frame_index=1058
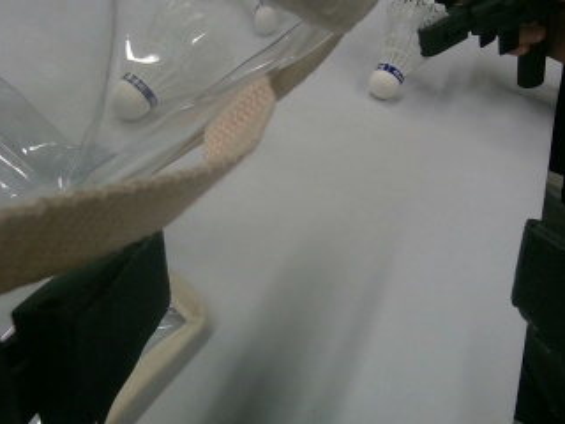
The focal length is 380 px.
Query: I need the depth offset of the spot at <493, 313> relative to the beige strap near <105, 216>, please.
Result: roughly 5.2 in
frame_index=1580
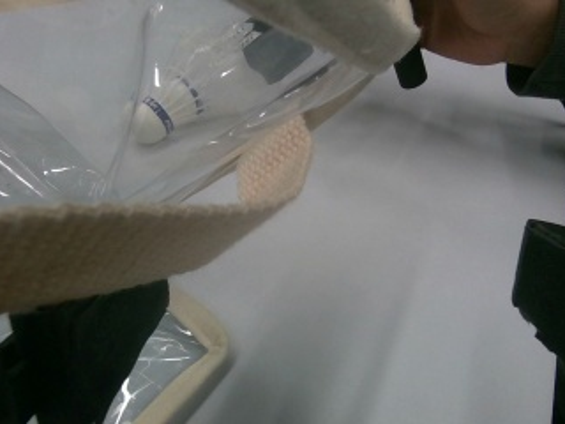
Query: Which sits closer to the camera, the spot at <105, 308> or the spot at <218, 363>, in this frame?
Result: the spot at <105, 308>
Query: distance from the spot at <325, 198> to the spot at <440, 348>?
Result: roughly 4.2 in
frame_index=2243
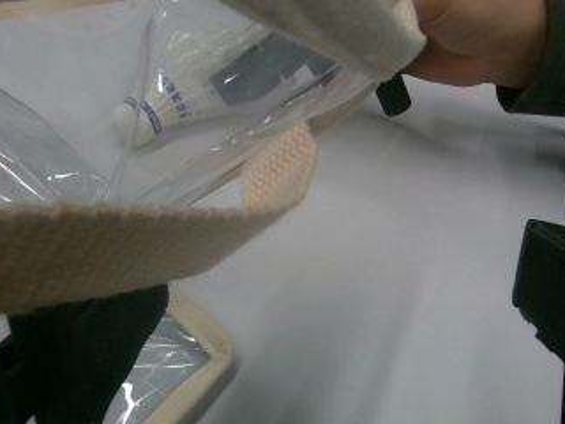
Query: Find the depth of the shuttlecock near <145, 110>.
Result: roughly 10.9 in
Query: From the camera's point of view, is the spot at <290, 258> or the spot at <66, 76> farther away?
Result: the spot at <66, 76>
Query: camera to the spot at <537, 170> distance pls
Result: roughly 11.9 in
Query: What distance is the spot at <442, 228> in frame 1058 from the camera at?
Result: roughly 8.9 in
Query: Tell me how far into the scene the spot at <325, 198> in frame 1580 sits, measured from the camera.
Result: roughly 9.4 in
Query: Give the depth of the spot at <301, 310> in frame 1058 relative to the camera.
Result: roughly 6.9 in
